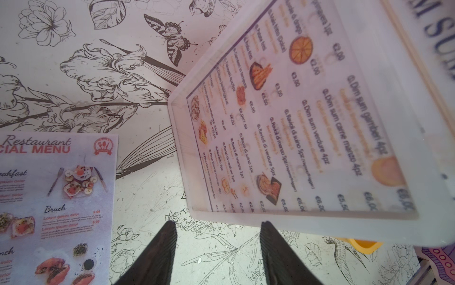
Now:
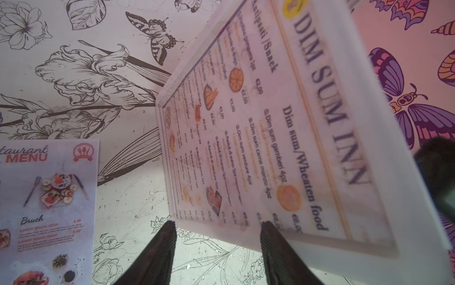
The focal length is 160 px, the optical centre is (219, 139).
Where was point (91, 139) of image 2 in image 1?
[111, 134]
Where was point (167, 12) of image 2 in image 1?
[183, 16]
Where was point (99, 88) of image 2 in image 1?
[118, 86]
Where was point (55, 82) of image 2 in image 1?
[78, 78]
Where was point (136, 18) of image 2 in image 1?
[153, 20]
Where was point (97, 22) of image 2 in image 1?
[118, 23]
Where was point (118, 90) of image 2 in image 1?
[136, 88]
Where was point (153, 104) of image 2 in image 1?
[168, 103]
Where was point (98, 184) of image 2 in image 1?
[116, 178]
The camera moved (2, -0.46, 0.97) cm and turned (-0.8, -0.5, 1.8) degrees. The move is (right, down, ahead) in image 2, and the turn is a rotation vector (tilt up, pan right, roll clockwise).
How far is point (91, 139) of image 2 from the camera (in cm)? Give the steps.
Same point in image 1: (111, 134)
Lens distortion: small
Corrected for the turn = (111, 134) rotated by (0.8, 0.5, -1.8) degrees = (113, 135)
Disparity in x = 113 - 91 = 22 px
Pixels from centre = 113 - 219 = -106 px
Depth = (focal length * move right - pixels from centre * move ahead) / disparity = (160 * 2 - (-106) * 0.97) / 22 = (320 - (-102.82)) / 22 = 422.82 / 22 = 19.2 cm
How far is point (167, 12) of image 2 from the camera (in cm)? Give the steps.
Same point in image 1: (183, 16)
Lens distortion: small, but non-square pixels can throw off triangulation
Depth by eye ~ 29.0 cm
